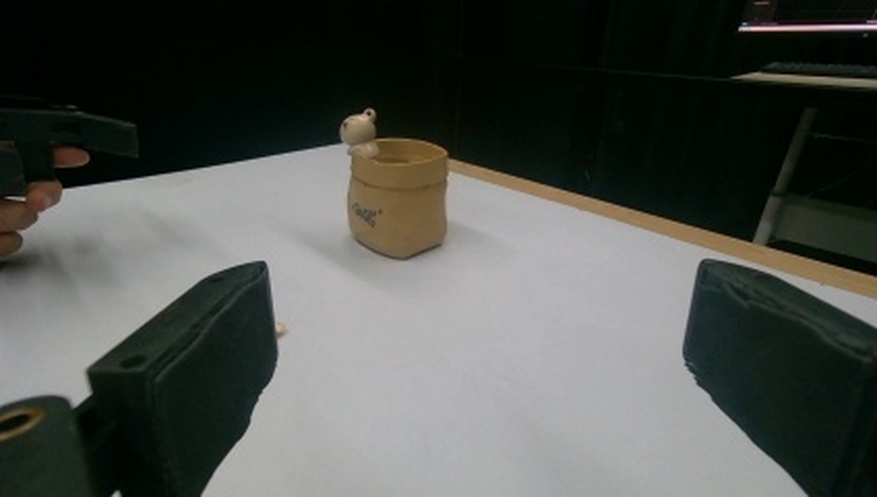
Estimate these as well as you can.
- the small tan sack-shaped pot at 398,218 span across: 7.6 cm
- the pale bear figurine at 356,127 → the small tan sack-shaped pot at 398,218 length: 7.4 cm
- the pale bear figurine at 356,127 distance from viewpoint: 33.5 cm
